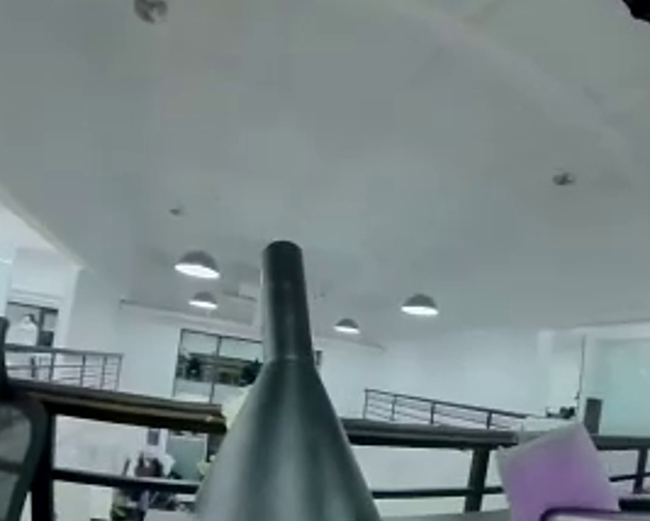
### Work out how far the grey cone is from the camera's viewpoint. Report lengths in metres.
0.22

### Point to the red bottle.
Not in the image.

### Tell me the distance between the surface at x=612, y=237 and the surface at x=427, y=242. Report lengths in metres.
2.22

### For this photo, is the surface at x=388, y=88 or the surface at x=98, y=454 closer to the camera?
surface at x=388, y=88

